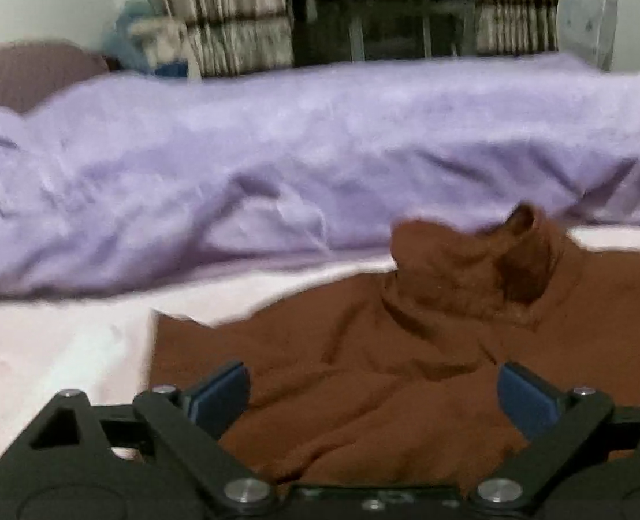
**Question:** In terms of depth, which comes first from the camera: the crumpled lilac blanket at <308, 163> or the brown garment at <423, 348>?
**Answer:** the brown garment

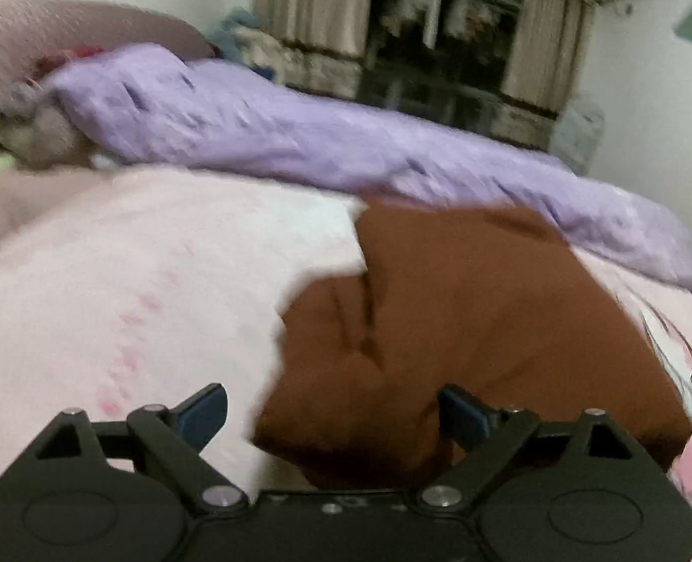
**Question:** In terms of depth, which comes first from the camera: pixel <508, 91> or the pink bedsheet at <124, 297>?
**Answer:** the pink bedsheet at <124, 297>

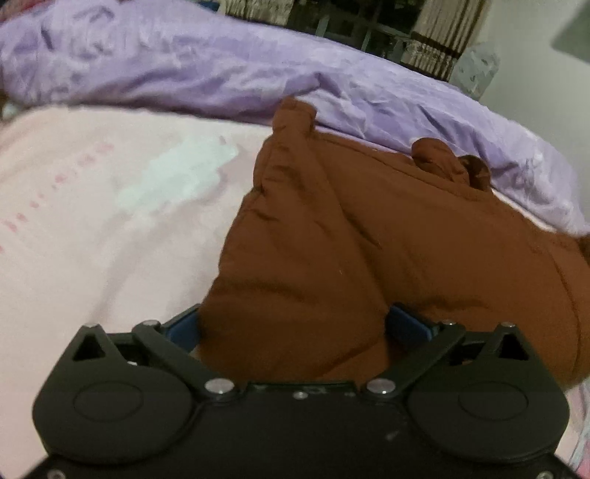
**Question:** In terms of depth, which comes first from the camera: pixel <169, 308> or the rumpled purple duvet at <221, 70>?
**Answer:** pixel <169, 308>

